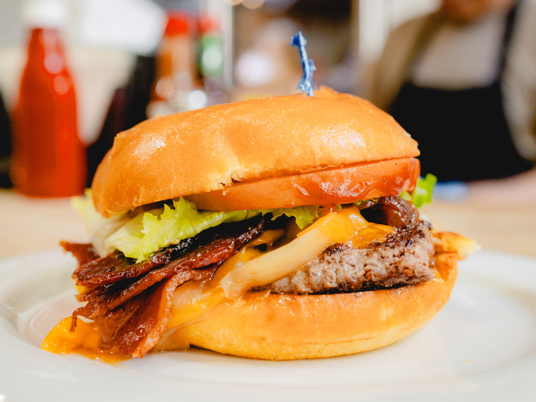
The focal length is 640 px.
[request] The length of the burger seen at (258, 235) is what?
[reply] 137 mm
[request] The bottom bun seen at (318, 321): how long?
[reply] 99 mm
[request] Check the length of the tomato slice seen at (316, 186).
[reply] 76 mm
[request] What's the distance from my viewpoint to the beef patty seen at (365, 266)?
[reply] 213 mm
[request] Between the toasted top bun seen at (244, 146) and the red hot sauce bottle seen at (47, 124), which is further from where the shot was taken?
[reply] The red hot sauce bottle
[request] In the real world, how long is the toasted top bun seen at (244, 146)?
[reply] 101 mm
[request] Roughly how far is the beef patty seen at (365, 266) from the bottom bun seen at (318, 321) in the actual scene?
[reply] 24 mm
